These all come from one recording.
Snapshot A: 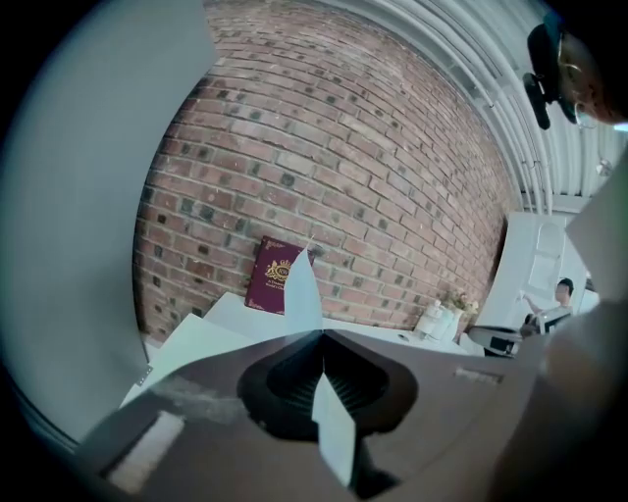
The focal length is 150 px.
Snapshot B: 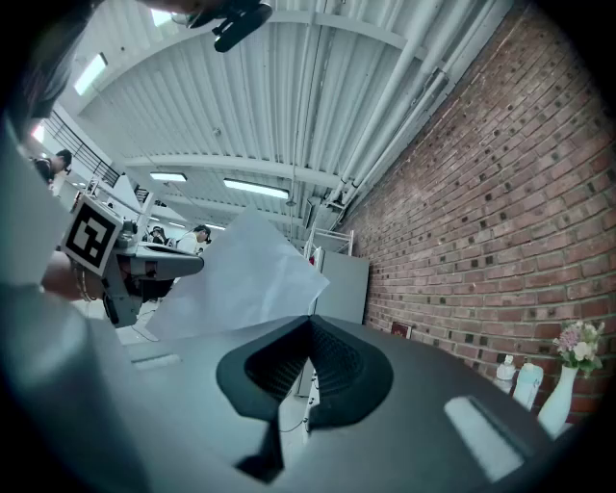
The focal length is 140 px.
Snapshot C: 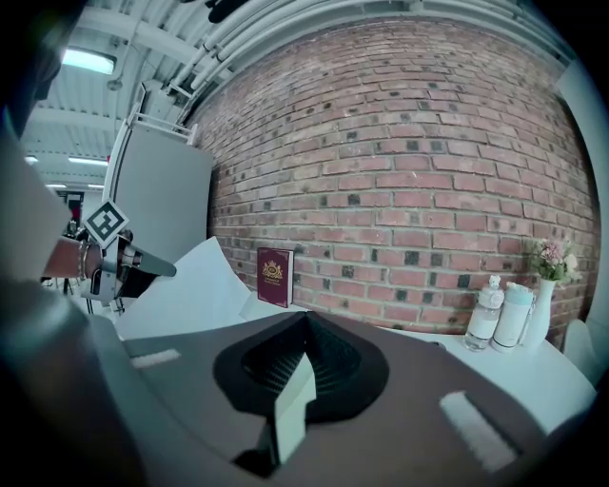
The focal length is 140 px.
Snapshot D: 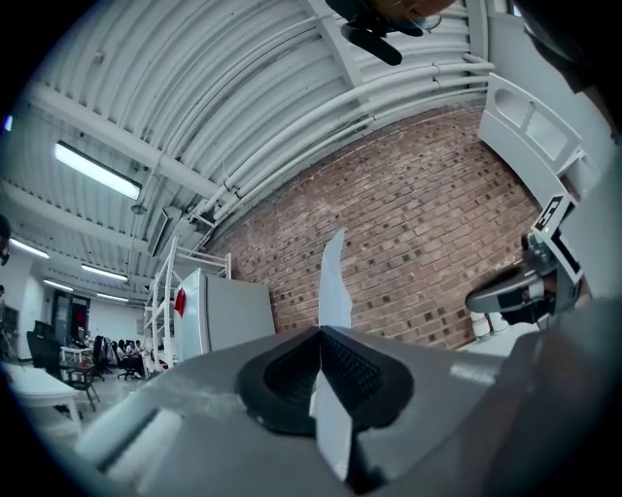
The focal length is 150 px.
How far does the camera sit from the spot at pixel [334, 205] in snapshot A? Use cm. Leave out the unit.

45.7

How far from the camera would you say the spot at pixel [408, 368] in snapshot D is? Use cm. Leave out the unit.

4.8

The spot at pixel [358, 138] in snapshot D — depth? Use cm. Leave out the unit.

116.1

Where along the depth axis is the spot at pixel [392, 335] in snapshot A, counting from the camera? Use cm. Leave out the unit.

54.3

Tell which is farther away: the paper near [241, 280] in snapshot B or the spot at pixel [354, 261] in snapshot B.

spot at pixel [354, 261] in snapshot B

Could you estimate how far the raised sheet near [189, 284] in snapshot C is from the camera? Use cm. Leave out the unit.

21.6

